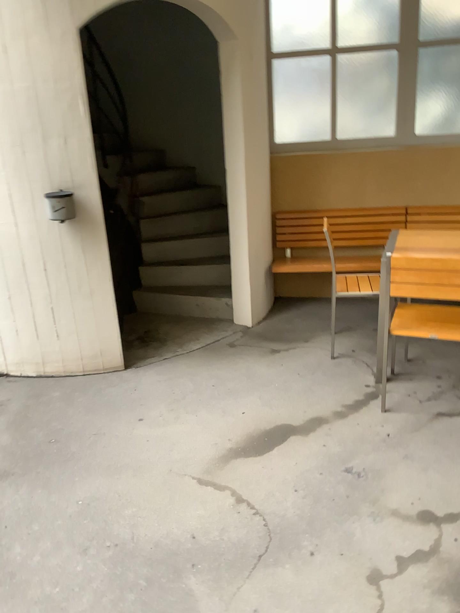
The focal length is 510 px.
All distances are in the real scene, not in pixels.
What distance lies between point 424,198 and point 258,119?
57.8 inches

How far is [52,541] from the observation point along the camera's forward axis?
1893 mm

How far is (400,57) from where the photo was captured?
3967 millimetres

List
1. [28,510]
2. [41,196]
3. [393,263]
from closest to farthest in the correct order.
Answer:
[28,510]
[393,263]
[41,196]

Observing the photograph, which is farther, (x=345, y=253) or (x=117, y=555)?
(x=345, y=253)

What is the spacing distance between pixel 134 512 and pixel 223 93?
8.79 feet

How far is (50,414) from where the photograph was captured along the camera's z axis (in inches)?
110

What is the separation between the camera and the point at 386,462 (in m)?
2.22

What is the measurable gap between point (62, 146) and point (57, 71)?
381 mm

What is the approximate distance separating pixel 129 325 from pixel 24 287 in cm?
113

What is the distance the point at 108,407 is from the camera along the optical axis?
283 cm

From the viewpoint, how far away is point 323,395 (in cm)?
281

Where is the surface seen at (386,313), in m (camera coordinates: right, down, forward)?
(0.85, 0.08, 2.76)

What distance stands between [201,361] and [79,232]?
112cm

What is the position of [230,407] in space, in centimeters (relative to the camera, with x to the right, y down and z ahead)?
(1, 58, 276)

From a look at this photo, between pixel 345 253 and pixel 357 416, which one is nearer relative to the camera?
pixel 357 416

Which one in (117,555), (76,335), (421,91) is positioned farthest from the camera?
(421,91)

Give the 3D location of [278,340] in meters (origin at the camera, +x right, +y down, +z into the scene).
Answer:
(0.35, 0.29, 3.60)

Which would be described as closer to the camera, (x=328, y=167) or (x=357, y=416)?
(x=357, y=416)

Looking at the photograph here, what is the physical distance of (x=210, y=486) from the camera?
7.02 ft

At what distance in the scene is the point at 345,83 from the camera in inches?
163

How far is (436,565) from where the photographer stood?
1690mm

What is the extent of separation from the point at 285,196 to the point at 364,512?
9.56ft
